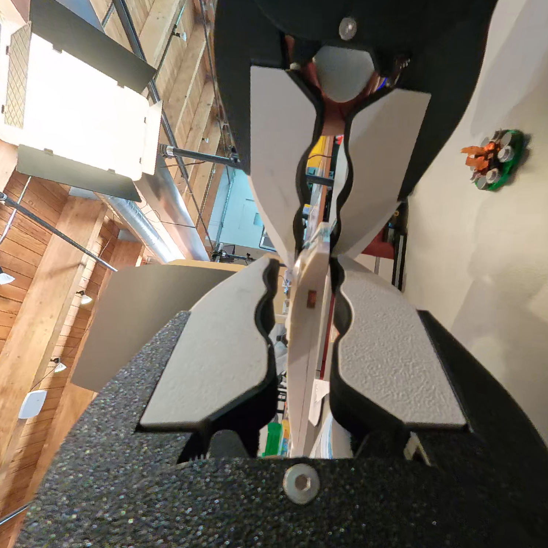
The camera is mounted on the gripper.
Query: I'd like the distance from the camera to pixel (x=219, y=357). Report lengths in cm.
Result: 7.9 centimeters
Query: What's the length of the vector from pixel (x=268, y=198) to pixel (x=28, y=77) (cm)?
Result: 66.6 centimeters
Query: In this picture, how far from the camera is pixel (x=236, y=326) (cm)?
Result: 8.9 centimeters
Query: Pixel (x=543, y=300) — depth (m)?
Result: 0.112 meters
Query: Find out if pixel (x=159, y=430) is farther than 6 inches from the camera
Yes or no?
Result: no
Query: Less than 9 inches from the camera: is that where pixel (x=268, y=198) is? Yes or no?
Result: yes
